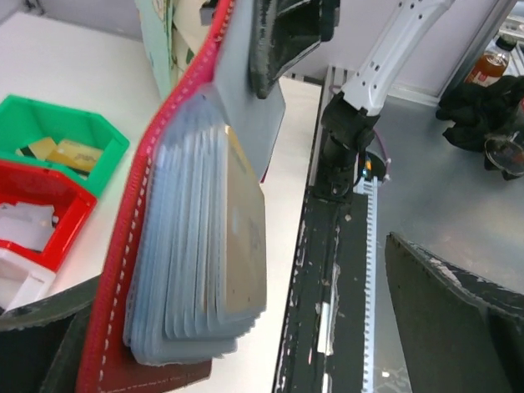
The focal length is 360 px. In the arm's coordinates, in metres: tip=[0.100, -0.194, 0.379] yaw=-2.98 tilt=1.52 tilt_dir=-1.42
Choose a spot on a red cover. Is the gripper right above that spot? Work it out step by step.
Red cover: at (111, 374)
Going straight down, the gripper lands at: (242, 384)
Gap right in the picture ≈ -0.045 m
Gap up in the picture ≈ -0.058 m (measured in the arm's xy plane; from this camera angle, the point appears above the landing spot)
Picture right, in the arm's axes = (cos(yaw), sin(yaw)) = (cos(-2.98), sin(-2.98)) = (-0.987, -0.161)
Picture up, in the arm's axes = (-sin(yaw), cos(yaw)) = (0.161, -0.987)
Move = gap right × picture right + gap up × picture up = -0.045 × (-0.987, -0.161) + (-0.058) × (0.161, -0.987) = (0.035, 0.064) m
Target = tip + move = (0.100, -0.194) + (0.035, 0.064) = (0.135, -0.130) m
Length of the move = √(0.035² + 0.064²) = 0.073 m
Lined up (within 0.02 m)? 0.073 ≥ 0.02, so no
